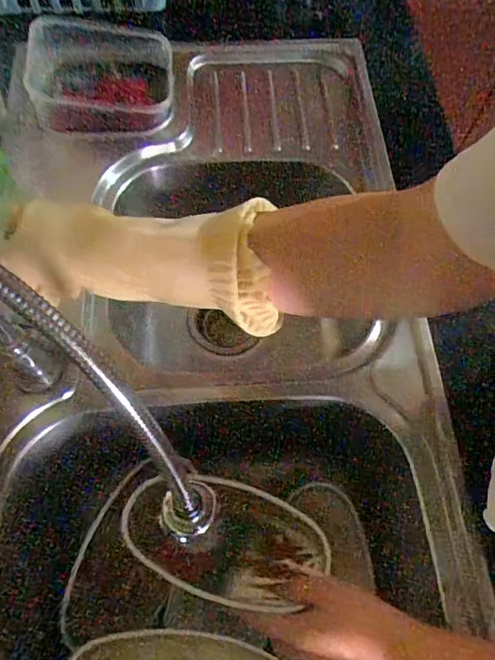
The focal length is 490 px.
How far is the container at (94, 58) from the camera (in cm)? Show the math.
Edge pixels: (23, 78), (173, 78)
Real size ≈ 19.0 cm
Apparent size = 173 - 23 = 150 px
Depth = focal length * real size / apparent size = 490 * 19.0 / 150 = 62.1 cm
